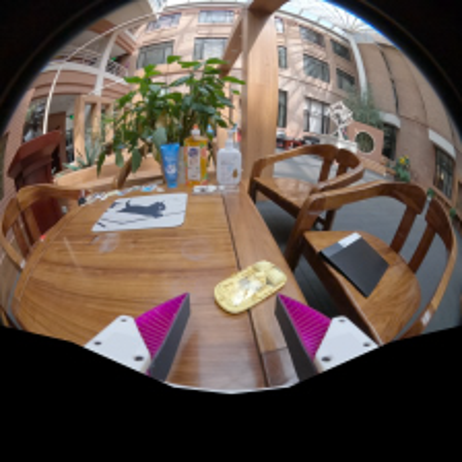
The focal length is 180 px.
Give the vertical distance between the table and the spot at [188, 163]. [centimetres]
Around 8.8cm
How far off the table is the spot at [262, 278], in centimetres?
Around 1.7cm
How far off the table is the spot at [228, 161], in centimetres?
Around 9.2cm
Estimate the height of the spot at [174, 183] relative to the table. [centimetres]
Around 1.6cm
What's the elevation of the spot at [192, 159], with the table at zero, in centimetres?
Around 10.1cm
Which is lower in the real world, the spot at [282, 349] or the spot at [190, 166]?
The spot at [282, 349]
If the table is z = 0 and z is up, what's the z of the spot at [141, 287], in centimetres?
Around 0.0cm
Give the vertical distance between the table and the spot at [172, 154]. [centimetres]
Around 12.2cm
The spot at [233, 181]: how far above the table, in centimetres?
Around 1.9cm
